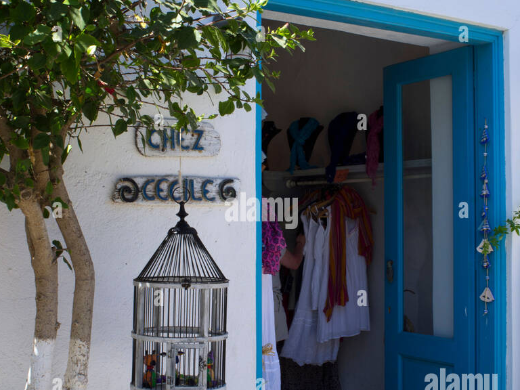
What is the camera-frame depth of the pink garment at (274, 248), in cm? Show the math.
Opposite edges: (273, 221), (273, 275)
True size parallel to the image plane: about 28.6 cm
Apparent size = 275 - 221 = 54 px
Focal length: about 720 px
Distance = focal length * true size / apparent size = 720 * 28.6 / 54 = 381.3 cm
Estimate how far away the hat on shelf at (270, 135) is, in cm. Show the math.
Opposite edges: (275, 124), (261, 149)
True size parallel to the image plane: about 23.5 cm
Apparent size = sqrt((275 - 261)^2 + (149 - 124)^2) = 29 px
Distance = focal length * true size / apparent size = 720 * 23.5 / 29 = 583.4 cm
